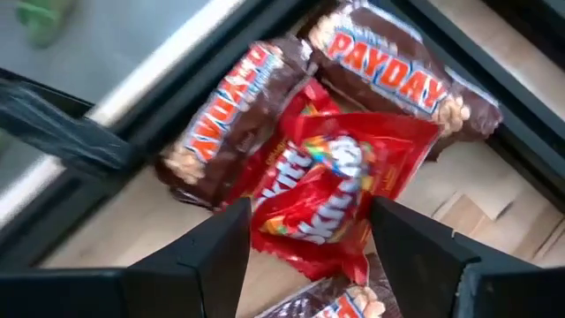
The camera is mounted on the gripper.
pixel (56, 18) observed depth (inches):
6.3
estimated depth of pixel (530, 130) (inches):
4.9
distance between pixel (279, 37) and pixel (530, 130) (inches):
4.8
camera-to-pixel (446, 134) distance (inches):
4.9
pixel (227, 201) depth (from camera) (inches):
5.1
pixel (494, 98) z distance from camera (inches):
4.9
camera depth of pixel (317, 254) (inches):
4.9
